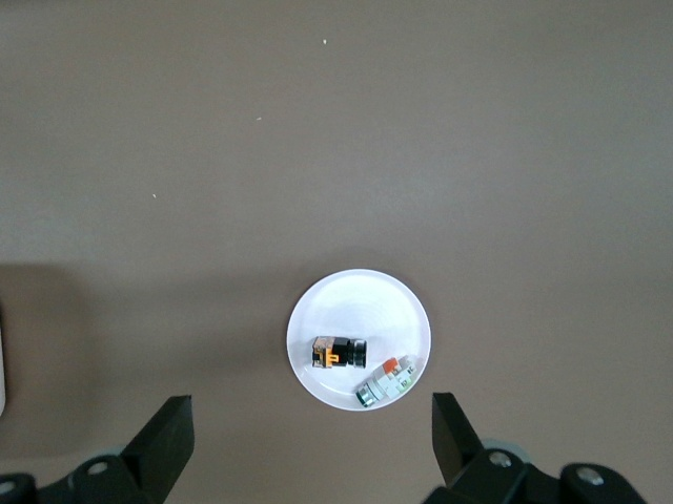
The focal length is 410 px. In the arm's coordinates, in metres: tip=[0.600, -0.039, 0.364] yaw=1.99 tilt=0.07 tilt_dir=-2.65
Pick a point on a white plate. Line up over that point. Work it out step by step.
White plate: pixel (365, 305)
Spot straight below the gripper: (329, 287)
Offset right in the picture ≈ 0.046 m
Offset up in the picture ≈ -0.024 m
Picture right, in the arm's axes = (cos(yaw), sin(yaw)) = (cos(1.99), sin(1.99)) = (-0.407, 0.913)
Picture up, in the arm's axes = (-sin(yaw), cos(yaw)) = (-0.913, -0.407)
Move = offset right · picture right + offset up · picture up = 0.046 · (-0.407, 0.913) + (-0.024) · (-0.913, -0.407) = (0.003, 0.052) m
Target = tip + move = (0.600, -0.039) + (0.003, 0.052) = (0.603, 0.013) m
Distance to move = √(0.003² + 0.052²) = 0.052 m
Lined up before moving (within 0.02 m)? 0.052 ≥ 0.02, so no
